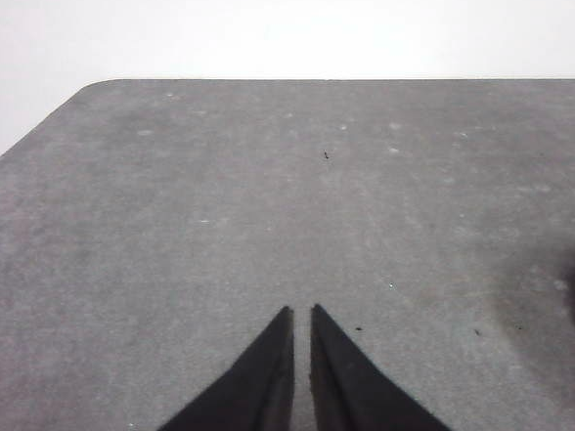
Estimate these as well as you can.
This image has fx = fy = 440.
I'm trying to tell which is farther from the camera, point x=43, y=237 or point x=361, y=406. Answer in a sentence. Point x=43, y=237 is further.
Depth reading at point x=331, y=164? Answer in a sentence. I'd say 46.5 cm.
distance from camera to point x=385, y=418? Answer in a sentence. I'd say 7.1 cm.
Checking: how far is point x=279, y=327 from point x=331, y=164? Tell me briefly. Just about 37.0 cm.
